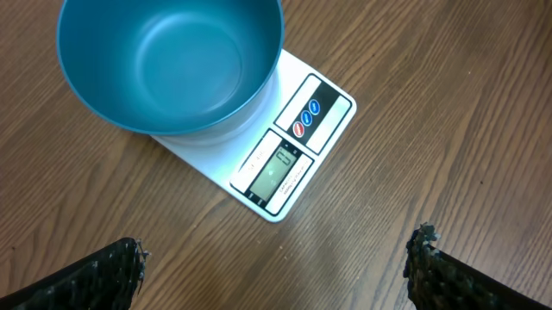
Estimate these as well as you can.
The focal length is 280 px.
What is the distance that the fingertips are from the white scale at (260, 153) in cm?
18.0 cm

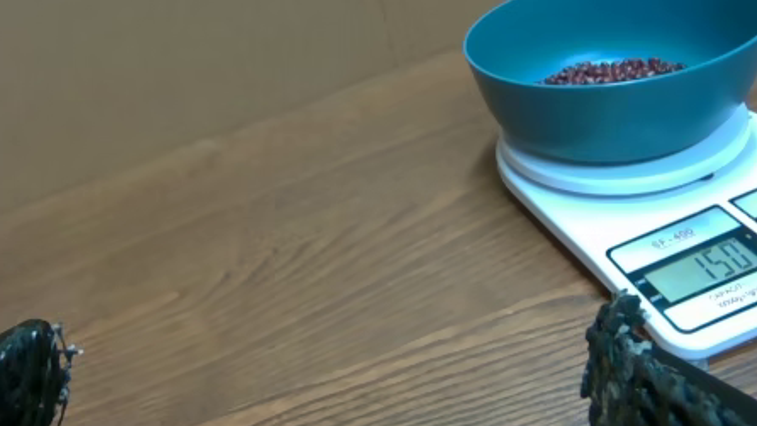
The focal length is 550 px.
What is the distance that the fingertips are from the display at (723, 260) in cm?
25.5 cm

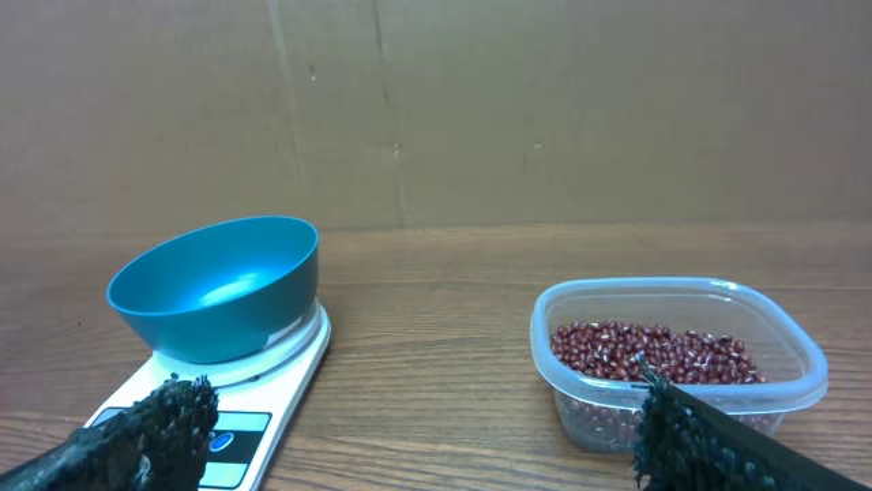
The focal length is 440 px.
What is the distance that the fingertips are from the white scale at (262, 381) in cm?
29.1 cm

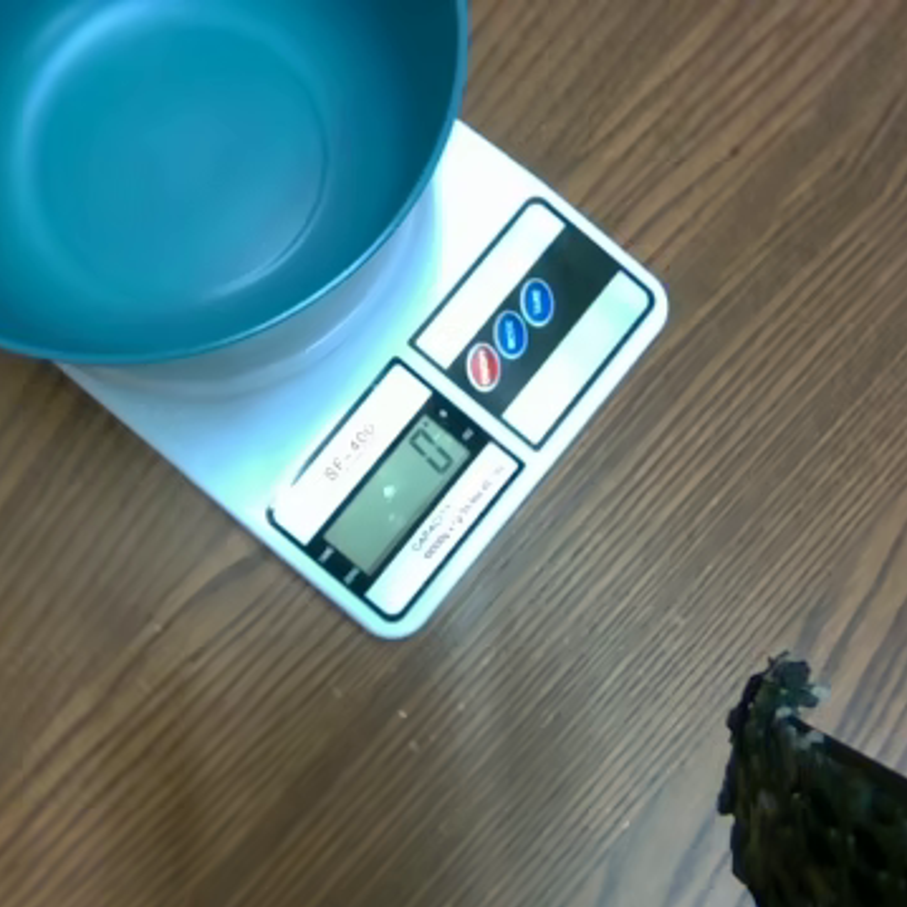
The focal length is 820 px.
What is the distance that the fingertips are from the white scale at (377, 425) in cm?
17.7 cm

